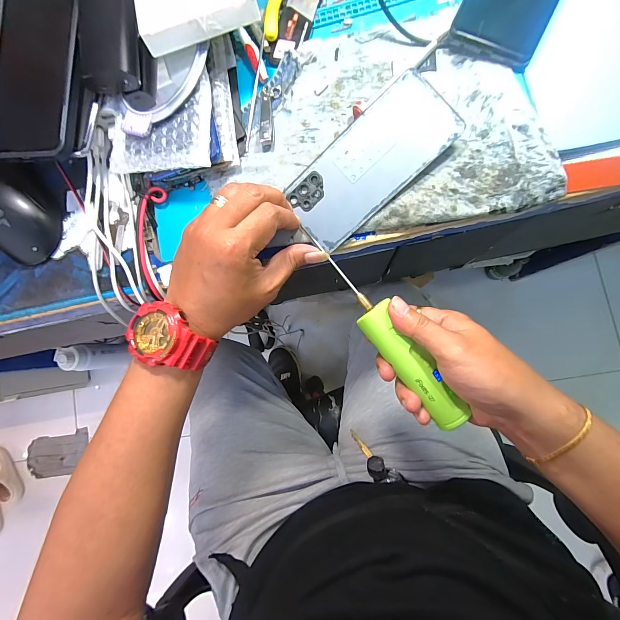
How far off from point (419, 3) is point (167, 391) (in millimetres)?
408

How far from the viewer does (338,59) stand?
29.8cm

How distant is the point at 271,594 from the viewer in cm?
32.1

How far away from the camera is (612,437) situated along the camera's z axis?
23.4 centimetres

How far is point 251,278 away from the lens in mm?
254

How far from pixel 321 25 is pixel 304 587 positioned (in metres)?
0.526

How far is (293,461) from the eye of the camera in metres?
0.483

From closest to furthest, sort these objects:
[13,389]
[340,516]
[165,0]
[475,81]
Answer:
1. [165,0]
2. [475,81]
3. [340,516]
4. [13,389]

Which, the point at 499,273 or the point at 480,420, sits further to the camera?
the point at 499,273

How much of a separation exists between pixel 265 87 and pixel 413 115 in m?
0.142

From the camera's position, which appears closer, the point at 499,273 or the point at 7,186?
the point at 7,186

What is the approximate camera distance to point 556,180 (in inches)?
10.02

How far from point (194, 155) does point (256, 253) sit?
0.105 meters

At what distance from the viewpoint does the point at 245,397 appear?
0.536 m

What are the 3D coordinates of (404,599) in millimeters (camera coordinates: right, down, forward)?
(78, 237, 262)

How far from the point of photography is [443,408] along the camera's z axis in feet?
0.863

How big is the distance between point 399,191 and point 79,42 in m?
0.303

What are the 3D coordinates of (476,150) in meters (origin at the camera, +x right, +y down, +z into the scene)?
(0.141, -0.135, 0.270)

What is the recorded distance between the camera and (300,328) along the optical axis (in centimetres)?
108.7

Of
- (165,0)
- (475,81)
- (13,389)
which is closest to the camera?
(165,0)

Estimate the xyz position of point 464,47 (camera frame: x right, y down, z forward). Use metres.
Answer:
(0.133, -0.226, 0.274)

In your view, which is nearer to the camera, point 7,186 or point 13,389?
point 7,186

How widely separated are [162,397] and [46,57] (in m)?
0.316
